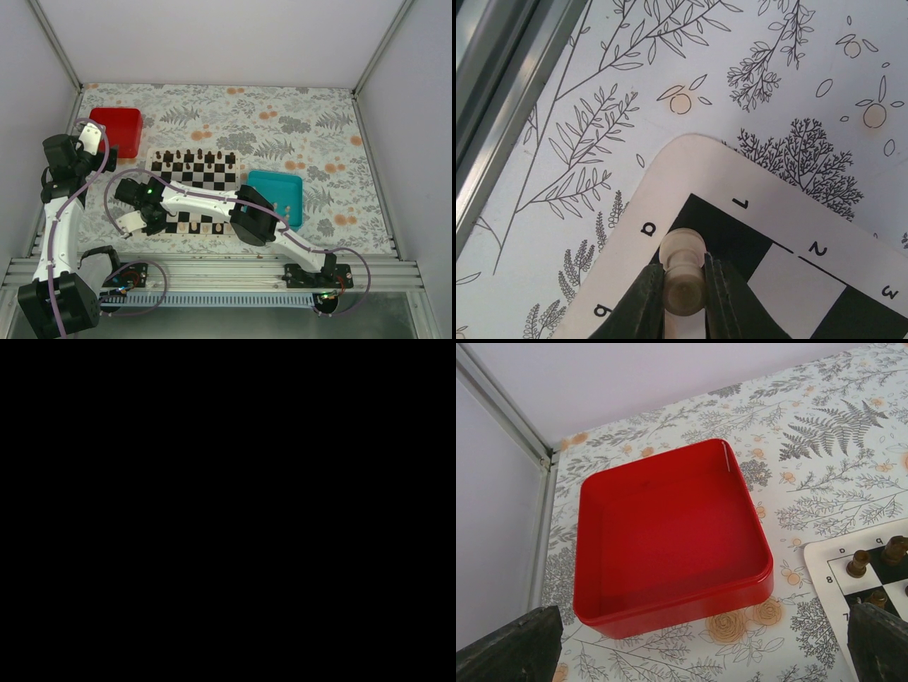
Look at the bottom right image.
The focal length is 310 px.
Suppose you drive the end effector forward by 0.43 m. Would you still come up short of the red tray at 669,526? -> No.
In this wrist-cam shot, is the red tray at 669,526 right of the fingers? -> No.
